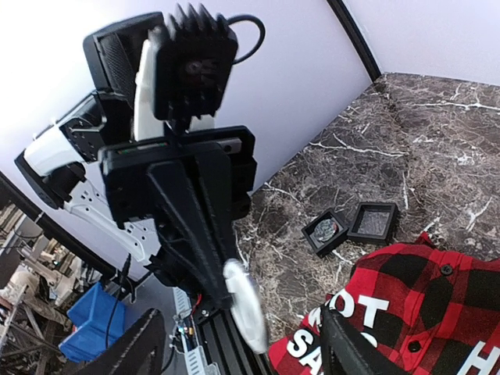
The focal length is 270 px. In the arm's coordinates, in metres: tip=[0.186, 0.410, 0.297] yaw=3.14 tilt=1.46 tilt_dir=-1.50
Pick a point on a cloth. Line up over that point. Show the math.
Cloth: at (423, 302)
Going straight down, the gripper lands at: (252, 329)
Offset right in the picture: about 0.079 m
Offset up in the picture: about 0.045 m
Picture right, in the arm's axes = (cos(yaw), sin(yaw)) = (cos(3.14), sin(3.14)) = (-1.000, 0.002)
Picture up, in the arm's axes = (-sin(yaw), cos(yaw)) = (-0.002, -1.000)
Move = offset right * picture right + offset up * picture up = 0.079 * (-1.000, 0.002) + 0.045 * (-0.002, -1.000) = (-0.079, -0.045) m
Target = tip + move = (0.186, 0.410) + (-0.079, -0.045) = (0.107, 0.365) m
Distance to move = sqrt((-0.079)^2 + (-0.045)^2) = 0.091 m
Already lined up (within 0.02 m)? 0.091 >= 0.02, so no
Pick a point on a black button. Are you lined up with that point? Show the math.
Black button: at (414, 347)
Going straight down, the gripper lands at: (252, 329)
Offset right in the picture: about 0.058 m
Offset up in the picture: about 0.020 m (measured parallel to the ground, though from here the point appears below the landing spot)
Picture right, in the arm's axes = (cos(yaw), sin(yaw)) = (cos(3.14), sin(3.14)) = (-1.000, 0.002)
Picture up, in the arm's axes = (-sin(yaw), cos(yaw)) = (-0.002, -1.000)
Move = offset right * picture right + offset up * picture up = 0.058 * (-1.000, 0.002) + 0.020 * (-0.002, -1.000) = (-0.058, -0.020) m
Target = tip + move = (0.186, 0.410) + (-0.058, -0.020) = (0.128, 0.390) m
Distance to move = sqrt((-0.058)^2 + (-0.020)^2) = 0.061 m
Lined up (within 0.02 m)? 0.061 >= 0.02, so no
